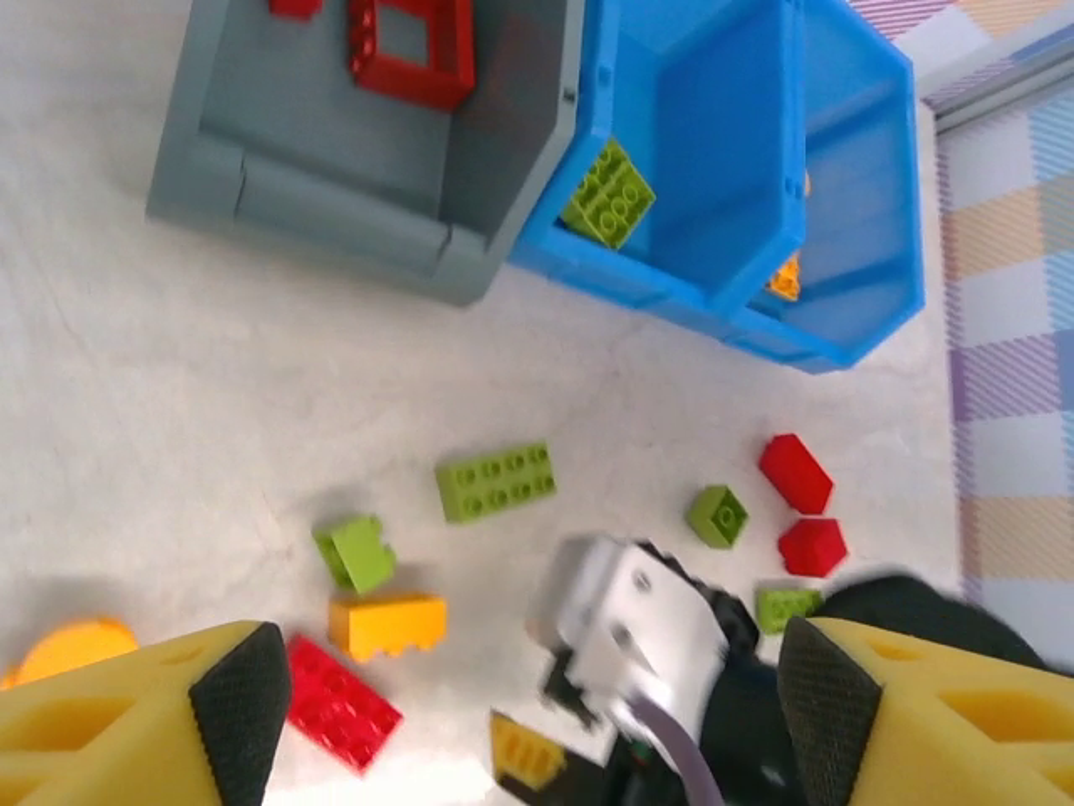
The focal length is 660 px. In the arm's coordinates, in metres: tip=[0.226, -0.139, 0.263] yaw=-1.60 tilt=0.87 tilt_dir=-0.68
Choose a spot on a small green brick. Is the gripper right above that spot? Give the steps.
Small green brick: at (505, 479)
Spot straight below the gripper: (201, 576)
Error right in the picture ≈ 0.145 m
Error up in the picture ≈ 0.048 m
Picture right, in the arm's axes = (cos(yaw), sin(yaw)) = (cos(-1.60), sin(-1.60)) = (-0.029, -1.000)
Picture up, in the arm's axes = (-sin(yaw), cos(yaw)) = (1.000, -0.029)
Move = error right × picture right + error up × picture up = 0.145 × (-0.029, -1.000) + 0.048 × (1.000, -0.029) = (0.044, -0.146) m
New position = tip + move = (0.226, -0.139) + (0.044, -0.146) = (0.270, -0.285) m
Distance to move = √(0.044² + (-0.146)²) = 0.152 m
Lined up (within 0.02 m)? 0.152 ≥ 0.02, so no
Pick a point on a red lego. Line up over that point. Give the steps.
Red lego: at (341, 714)
Spot straight below the gripper: (201, 576)
Error right in the picture ≈ 0.060 m
Error up in the picture ≈ -0.061 m
Picture right, in the arm's axes = (cos(yaw), sin(yaw)) = (cos(-1.60), sin(-1.60)) = (-0.029, -1.000)
Picture up, in the arm's axes = (-sin(yaw), cos(yaw)) = (1.000, -0.029)
Move = error right × picture right + error up × picture up = 0.060 × (-0.029, -1.000) + (-0.061) × (1.000, -0.029) = (-0.063, -0.058) m
New position = tip + move = (0.226, -0.139) + (-0.063, -0.058) = (0.163, -0.197) m
Distance to move = √((-0.063)² + (-0.058)²) = 0.086 m
Lined up already (within 0.02 m)? 0.086 ≥ 0.02, so no
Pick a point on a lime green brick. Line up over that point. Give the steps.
Lime green brick: at (359, 561)
Spot straight below the gripper: (201, 576)
Error right in the picture ≈ 0.060 m
Error up in the picture ≈ 0.007 m
Picture right, in the arm's axes = (cos(yaw), sin(yaw)) = (cos(-1.60), sin(-1.60)) = (-0.029, -1.000)
Picture up, in the arm's axes = (-sin(yaw), cos(yaw)) = (1.000, -0.029)
Move = error right × picture right + error up × picture up = 0.060 × (-0.029, -1.000) + 0.007 × (1.000, -0.029) = (0.005, -0.060) m
New position = tip + move = (0.226, -0.139) + (0.005, -0.060) = (0.231, -0.199) m
Distance to move = √(0.005² + (-0.060)²) = 0.060 m
Lined up already (within 0.02 m)? 0.060 ≥ 0.02, so no
